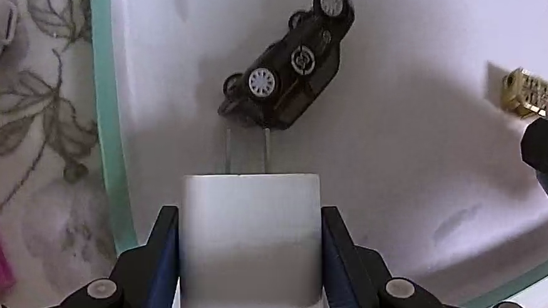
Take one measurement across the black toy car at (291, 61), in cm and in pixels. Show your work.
Actual span ≈ 2.6 cm
Opposite edges: (273, 43), (320, 92)
Span in the image = √((320 - 273)² + (92 - 43)²) = 68 px
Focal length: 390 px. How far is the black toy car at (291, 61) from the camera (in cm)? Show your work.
Distance = focal length × actual span / span in the image = 390 × 2.6 / 68 = 14.9 cm
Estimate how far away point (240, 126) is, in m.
0.166
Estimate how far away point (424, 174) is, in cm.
16.2
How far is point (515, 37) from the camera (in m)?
0.182
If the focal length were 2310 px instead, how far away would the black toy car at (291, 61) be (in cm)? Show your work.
Distance = focal length × actual span / span in the image = 2310 × 2.6 / 68 = 88.3 cm
